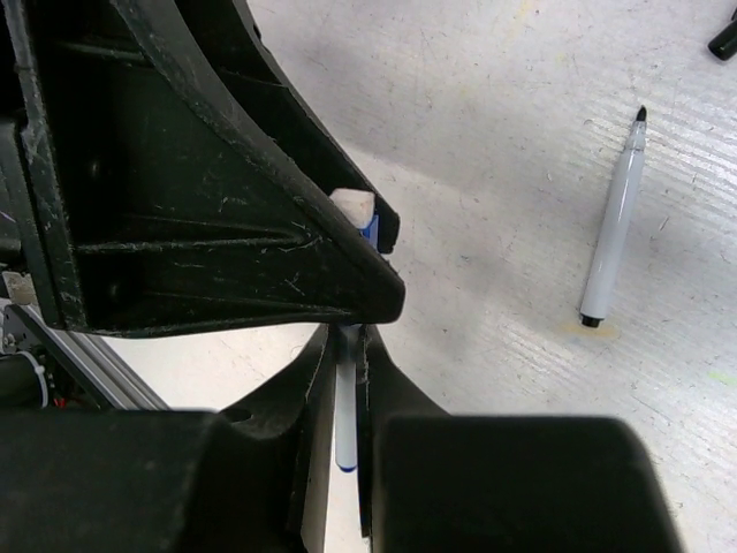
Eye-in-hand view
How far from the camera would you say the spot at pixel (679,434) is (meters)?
0.185 m

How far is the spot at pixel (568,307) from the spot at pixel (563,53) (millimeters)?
107 mm

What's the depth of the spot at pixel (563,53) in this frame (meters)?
0.185 m

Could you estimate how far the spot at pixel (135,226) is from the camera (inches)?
4.1 in

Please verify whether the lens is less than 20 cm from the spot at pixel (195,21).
yes

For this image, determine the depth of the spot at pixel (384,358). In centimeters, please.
11.0 cm

